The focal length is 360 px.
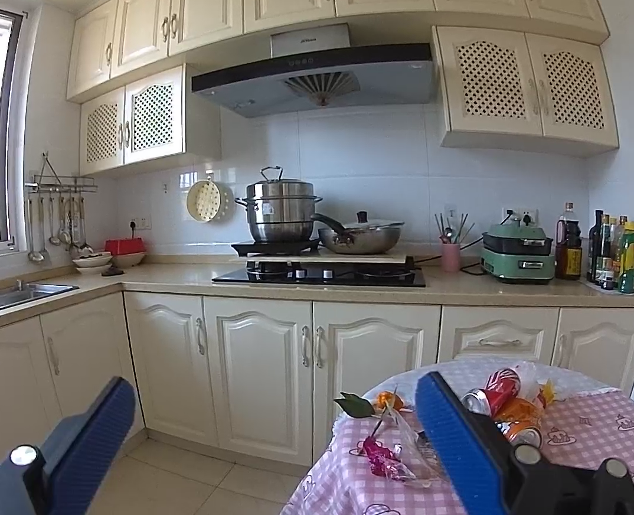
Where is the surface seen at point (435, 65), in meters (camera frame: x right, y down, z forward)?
(0.476, -0.737, 1.215)

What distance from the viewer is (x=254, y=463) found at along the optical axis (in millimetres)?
1307

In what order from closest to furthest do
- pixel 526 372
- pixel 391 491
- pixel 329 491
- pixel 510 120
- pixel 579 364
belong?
pixel 391 491 < pixel 329 491 < pixel 526 372 < pixel 579 364 < pixel 510 120

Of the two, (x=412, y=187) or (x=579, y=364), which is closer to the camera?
(x=579, y=364)

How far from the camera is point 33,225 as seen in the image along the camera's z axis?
137.9 centimetres

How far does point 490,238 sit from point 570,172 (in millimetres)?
668

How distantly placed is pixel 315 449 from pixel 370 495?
959mm

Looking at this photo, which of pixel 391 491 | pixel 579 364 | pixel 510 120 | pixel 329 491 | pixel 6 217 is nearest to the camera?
pixel 391 491

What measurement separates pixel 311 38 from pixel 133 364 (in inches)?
60.46

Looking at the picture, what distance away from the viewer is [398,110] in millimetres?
1554

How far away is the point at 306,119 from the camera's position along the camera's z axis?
1.660 metres

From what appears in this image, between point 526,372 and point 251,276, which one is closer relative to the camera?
point 526,372

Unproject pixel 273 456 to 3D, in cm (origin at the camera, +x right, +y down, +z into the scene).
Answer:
(-15.6, 77.3, 126.2)

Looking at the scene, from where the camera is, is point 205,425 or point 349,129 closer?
point 205,425

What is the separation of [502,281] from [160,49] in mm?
1695

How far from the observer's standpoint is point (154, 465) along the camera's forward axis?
49.62 inches

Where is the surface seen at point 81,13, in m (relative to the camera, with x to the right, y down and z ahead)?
(-1.311, -1.481, 1.443)

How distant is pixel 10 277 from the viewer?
123.1 cm

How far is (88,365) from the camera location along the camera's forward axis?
1129mm

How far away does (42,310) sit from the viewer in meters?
0.940

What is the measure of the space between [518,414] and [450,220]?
1.205 metres

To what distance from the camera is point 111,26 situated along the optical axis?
139.9 centimetres

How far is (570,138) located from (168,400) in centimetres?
193.9
